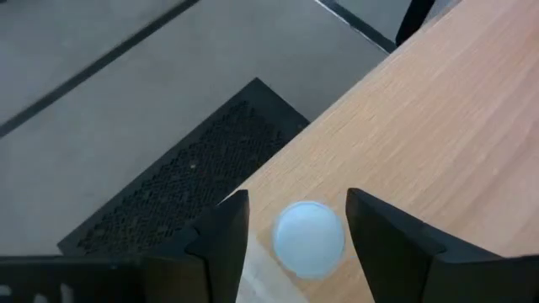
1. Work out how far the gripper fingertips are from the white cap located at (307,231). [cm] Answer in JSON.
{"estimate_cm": 1.5}
